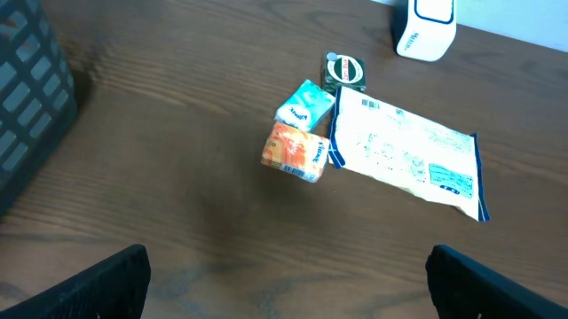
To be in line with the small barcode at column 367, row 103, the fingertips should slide eleven centimetres to the right.
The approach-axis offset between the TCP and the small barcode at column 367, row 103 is thirty-one centimetres.
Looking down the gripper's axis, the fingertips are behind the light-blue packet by twenty-nine centimetres.
